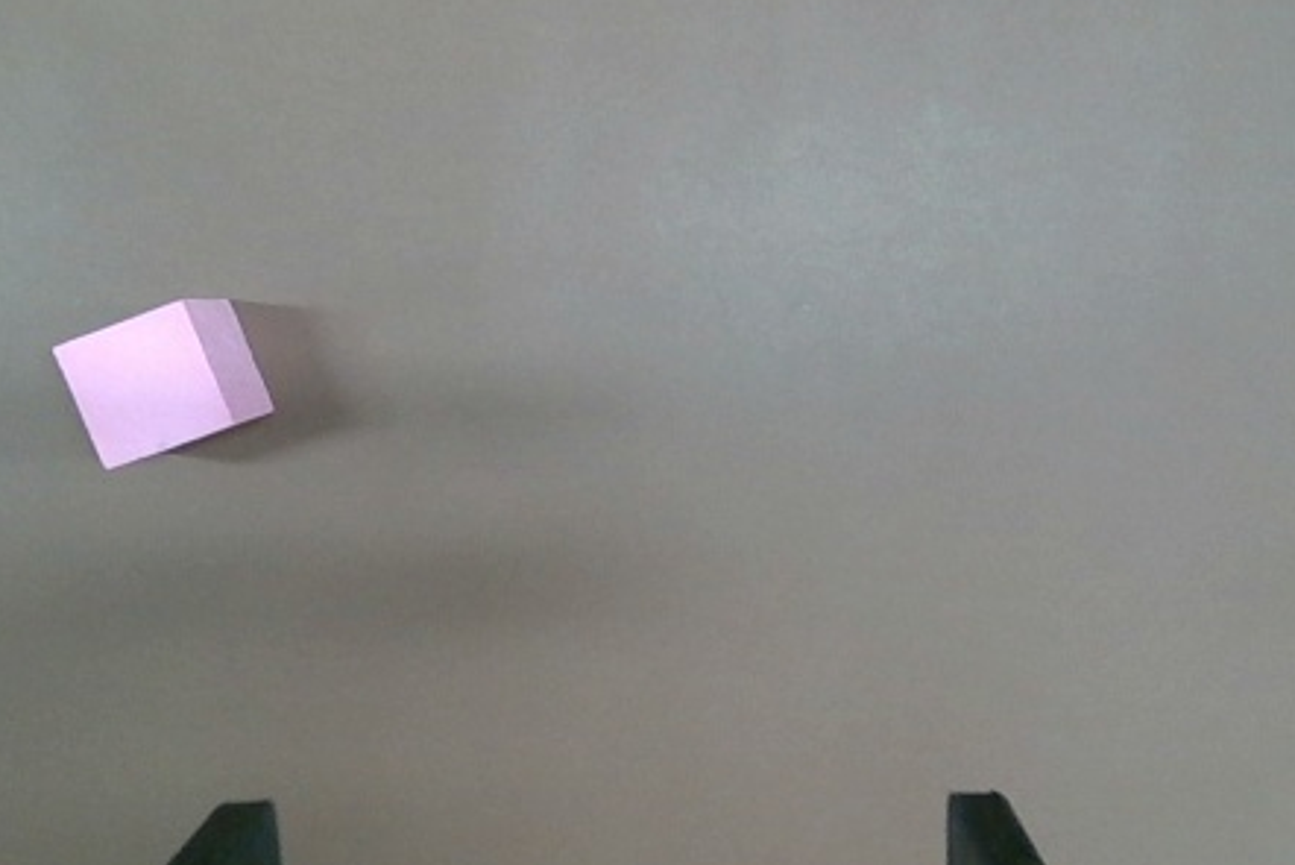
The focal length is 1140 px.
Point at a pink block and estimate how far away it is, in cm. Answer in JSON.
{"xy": [162, 379], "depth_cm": 49.5}
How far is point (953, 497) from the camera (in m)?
0.575
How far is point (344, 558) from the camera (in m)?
0.567
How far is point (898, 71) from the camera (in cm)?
55.4
